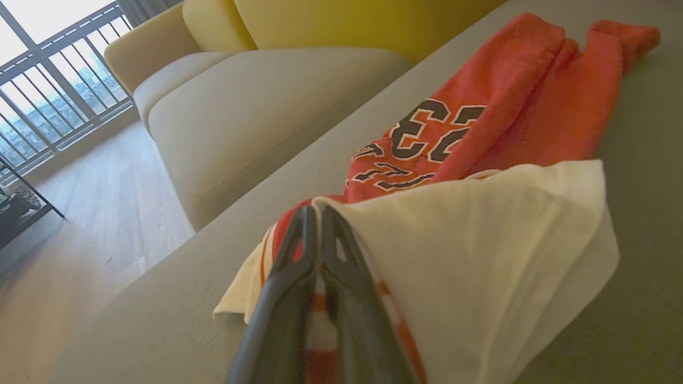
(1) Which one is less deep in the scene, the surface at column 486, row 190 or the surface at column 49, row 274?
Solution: The surface at column 486, row 190.
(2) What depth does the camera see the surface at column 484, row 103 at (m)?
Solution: 0.32 metres.
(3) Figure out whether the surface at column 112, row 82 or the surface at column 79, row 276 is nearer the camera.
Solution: The surface at column 79, row 276.
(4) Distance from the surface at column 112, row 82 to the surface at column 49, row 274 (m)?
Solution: 2.00 metres.
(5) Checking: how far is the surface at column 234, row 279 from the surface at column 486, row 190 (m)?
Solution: 0.24 metres.
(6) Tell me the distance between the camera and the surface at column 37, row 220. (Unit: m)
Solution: 1.72 metres.
